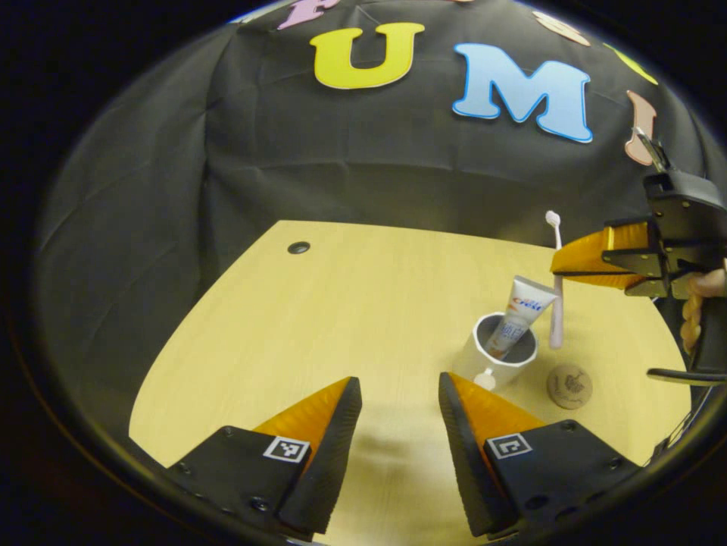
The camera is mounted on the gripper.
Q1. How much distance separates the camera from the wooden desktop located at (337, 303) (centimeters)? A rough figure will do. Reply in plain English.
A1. The distance from the camera to the wooden desktop located at (337, 303) is 44cm.

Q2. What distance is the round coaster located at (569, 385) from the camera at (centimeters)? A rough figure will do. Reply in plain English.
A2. Judging by eye, the round coaster located at (569, 385) is 24cm from the camera.

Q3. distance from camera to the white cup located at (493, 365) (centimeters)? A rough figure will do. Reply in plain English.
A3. The z-distance from the camera to the white cup located at (493, 365) is 22cm.

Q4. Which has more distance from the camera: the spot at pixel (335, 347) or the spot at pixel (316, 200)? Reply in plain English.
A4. Of the two, the spot at pixel (316, 200) and the spot at pixel (335, 347), the farther is the spot at pixel (316, 200).

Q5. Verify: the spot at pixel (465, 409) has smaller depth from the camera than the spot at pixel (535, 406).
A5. yes

